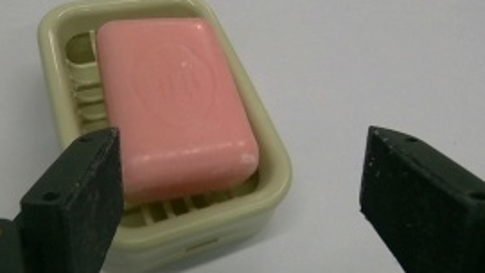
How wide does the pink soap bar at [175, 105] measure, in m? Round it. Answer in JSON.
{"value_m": 0.05}
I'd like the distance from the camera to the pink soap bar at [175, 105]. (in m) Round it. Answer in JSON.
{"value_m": 0.15}
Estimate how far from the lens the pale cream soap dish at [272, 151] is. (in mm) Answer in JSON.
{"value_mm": 158}
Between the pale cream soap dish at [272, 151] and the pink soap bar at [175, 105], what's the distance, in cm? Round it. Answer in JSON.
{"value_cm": 4}
